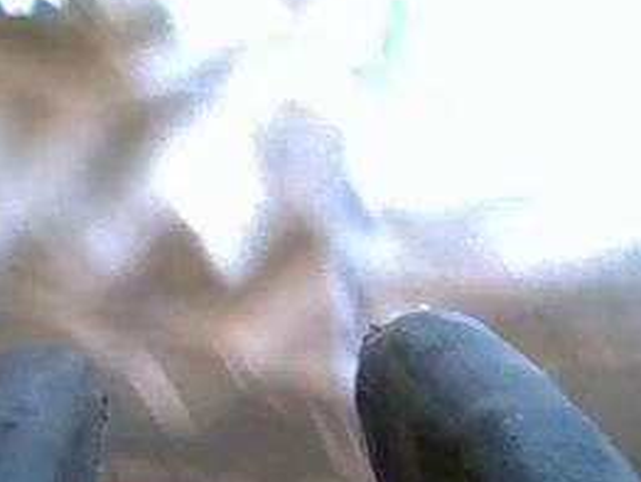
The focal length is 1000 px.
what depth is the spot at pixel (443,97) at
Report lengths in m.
Somewhere near 0.278 meters.
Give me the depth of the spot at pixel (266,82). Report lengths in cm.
Roughly 27.2 centimeters.
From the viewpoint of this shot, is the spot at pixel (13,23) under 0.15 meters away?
No.
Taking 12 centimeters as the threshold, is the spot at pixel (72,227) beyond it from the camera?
Yes.
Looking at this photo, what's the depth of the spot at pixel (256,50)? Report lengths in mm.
Its depth is about 271 millimeters.
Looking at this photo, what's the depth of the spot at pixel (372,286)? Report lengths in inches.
I'd estimate 11.0 inches.
